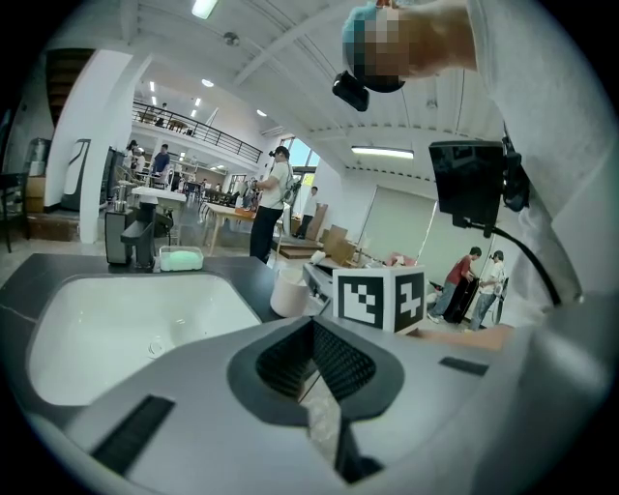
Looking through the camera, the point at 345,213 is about 149 in away.
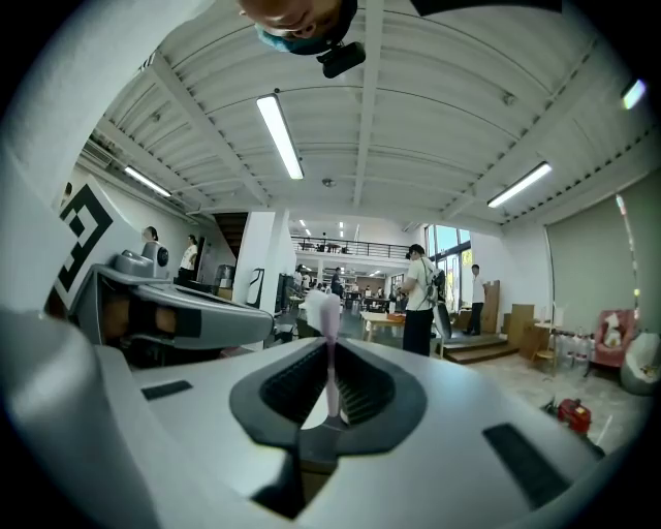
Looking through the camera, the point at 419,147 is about 52 in away.
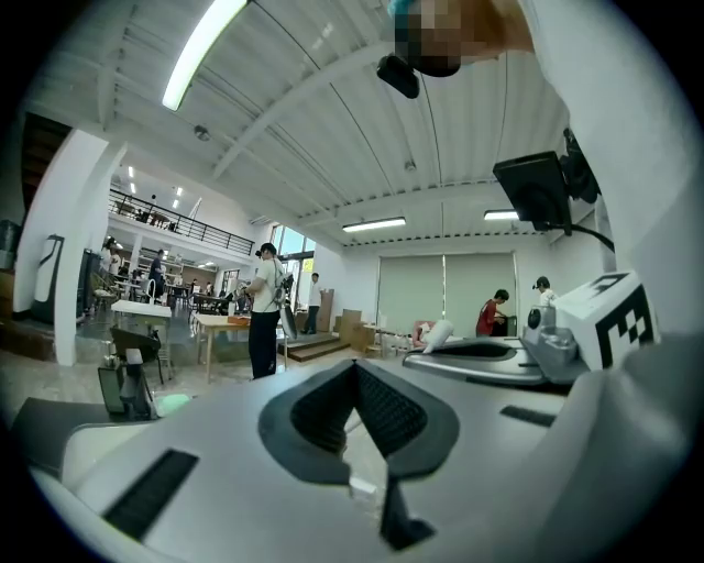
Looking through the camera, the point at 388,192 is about 86 in away.
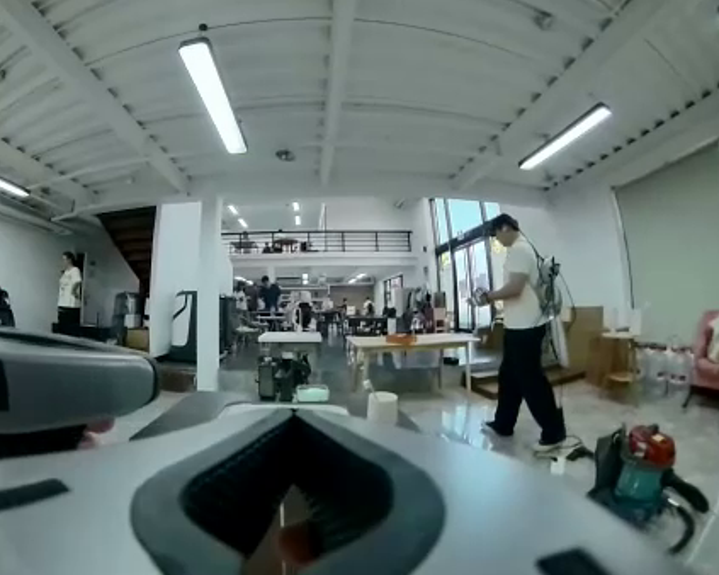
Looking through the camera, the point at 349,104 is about 72 in away.
